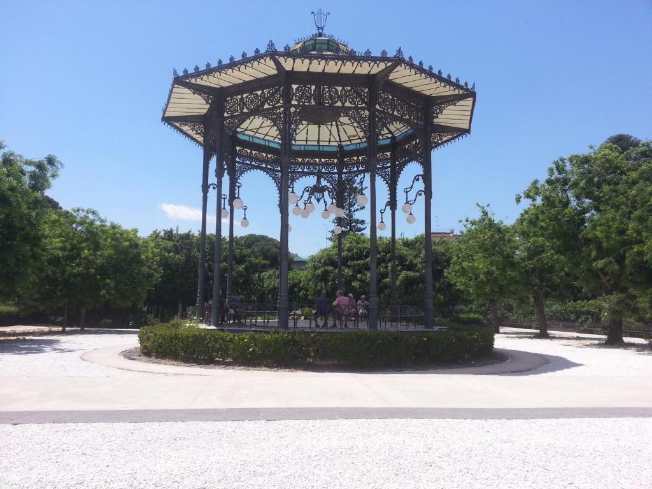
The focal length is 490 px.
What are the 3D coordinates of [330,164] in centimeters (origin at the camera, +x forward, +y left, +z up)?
(1866, -18, 304)

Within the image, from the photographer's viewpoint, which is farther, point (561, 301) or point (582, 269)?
point (561, 301)

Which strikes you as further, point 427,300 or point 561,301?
point 561,301

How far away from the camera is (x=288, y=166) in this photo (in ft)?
40.8

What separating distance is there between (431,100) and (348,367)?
26.3ft

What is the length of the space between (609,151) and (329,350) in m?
18.7

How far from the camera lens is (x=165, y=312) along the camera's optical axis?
3797 centimetres

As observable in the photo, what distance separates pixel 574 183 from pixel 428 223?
42.3 feet

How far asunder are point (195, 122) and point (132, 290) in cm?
1484

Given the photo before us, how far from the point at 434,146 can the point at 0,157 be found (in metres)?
17.8

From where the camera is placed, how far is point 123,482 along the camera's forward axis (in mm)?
4277

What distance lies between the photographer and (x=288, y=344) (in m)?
11.0

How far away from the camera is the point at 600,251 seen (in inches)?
832

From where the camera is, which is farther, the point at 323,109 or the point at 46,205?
the point at 46,205

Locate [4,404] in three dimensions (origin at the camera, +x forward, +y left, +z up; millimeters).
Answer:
(7312, 4791, -2388)

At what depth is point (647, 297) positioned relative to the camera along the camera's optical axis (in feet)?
62.1

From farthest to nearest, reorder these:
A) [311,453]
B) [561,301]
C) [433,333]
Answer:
[561,301] → [433,333] → [311,453]

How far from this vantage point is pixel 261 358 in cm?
1112

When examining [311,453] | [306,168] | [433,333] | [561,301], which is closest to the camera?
[311,453]

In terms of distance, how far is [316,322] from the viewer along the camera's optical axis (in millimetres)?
13016

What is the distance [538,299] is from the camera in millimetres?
29281

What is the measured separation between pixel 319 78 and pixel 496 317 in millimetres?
25675

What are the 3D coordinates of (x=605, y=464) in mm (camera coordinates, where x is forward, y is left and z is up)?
(5008, -2858, -2247)
